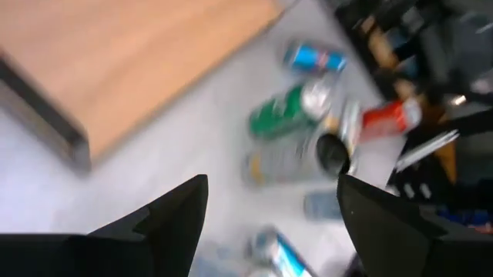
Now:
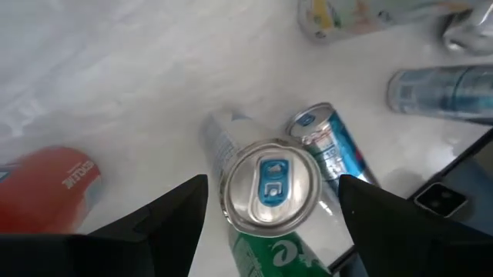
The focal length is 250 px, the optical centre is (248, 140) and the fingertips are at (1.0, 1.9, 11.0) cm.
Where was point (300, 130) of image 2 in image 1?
[258, 249]
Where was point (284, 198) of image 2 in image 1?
out of view
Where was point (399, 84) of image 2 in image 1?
[310, 203]
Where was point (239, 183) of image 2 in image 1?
out of view
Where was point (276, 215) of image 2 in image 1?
out of view
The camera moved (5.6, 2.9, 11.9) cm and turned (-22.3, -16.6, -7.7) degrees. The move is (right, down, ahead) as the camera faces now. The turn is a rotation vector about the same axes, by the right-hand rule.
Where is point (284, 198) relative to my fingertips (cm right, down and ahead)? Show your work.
Match in image 1: out of view, so can't triangulate
Estimated depth ≈ 13.3 cm
Right of the camera = (x - centre x) · depth / focal length = (284 - 248) · 13.3 / 250 = 1.9 cm
Down from the camera = (y - centre y) · depth / focal length = (198 - 140) · 13.3 / 250 = 3.1 cm
Offset = (right, down, depth) - fingertips = (1.9, 3.1, 13.3) - (1.0, 1.9, 11.0) = (0.9, 1.2, 2.3) cm
Between the fingers? no
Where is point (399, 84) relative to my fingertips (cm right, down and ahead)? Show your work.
Match in image 1: (310, 203)
Lens distortion: small
With the camera's turn undone = (310, 203) rotated by (22.3, 16.6, 7.7) degrees = (389, 119)
Shift in y = 119 - 84 = 35 px
Pixels from centre = 119 - 140 = -21 px
Depth = (focal length · move down - pixels from centre · move ahead) / shift = (250 · 2.9 - (-21) · 11.9) / 35 = (725 - (-249.9)) / 35 = 974.9 / 35 = 27.9 cm
Right of the camera ≈ 17.0 cm
Down from the camera ≈ -6.4 cm
Offset = (right, down, depth) - fingertips = (17.0, -6.4, 27.9) - (1.0, 1.9, 11.0) = (16.0, -8.3, 16.9) cm
Between the fingers? no
